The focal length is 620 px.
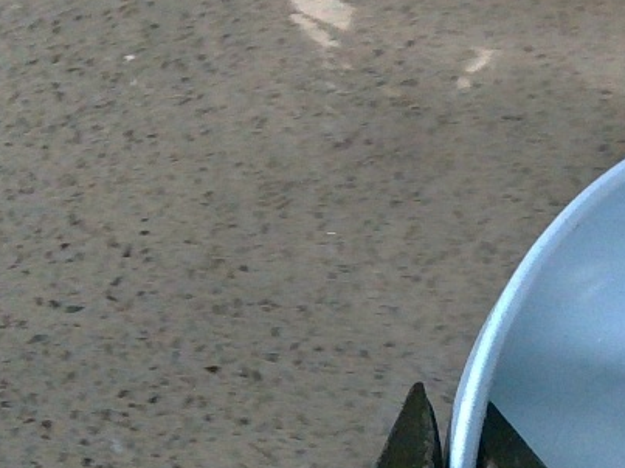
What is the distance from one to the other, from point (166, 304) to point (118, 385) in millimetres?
23

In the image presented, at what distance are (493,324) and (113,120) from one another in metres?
0.141

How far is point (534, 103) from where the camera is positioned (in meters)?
0.195

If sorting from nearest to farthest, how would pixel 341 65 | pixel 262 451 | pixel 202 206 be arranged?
pixel 262 451
pixel 202 206
pixel 341 65

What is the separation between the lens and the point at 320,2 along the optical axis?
20.7 centimetres

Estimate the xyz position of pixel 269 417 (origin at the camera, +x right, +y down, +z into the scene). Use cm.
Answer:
(-1.1, 4.6, 15.5)

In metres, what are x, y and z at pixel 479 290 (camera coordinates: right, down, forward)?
(0.047, 0.016, 0.170)

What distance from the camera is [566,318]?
0.118 meters

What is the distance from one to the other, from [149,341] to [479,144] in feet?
0.365

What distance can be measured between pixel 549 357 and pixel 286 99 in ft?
0.369

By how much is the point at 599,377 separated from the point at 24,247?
0.482 feet

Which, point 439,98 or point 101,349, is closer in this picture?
point 101,349

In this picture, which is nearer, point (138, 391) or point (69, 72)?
point (138, 391)

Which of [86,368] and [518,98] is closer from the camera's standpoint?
[86,368]

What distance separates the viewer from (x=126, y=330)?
164mm

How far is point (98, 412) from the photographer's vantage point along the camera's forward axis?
15.5 centimetres

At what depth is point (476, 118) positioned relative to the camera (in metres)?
0.192

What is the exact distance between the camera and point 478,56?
0.201 m

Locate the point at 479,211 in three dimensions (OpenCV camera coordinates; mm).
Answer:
(49, -7, 179)

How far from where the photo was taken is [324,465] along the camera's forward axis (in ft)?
0.496

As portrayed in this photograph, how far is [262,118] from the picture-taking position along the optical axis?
189 millimetres

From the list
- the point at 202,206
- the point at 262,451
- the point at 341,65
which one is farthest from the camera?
the point at 341,65

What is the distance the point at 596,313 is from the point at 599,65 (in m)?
0.116
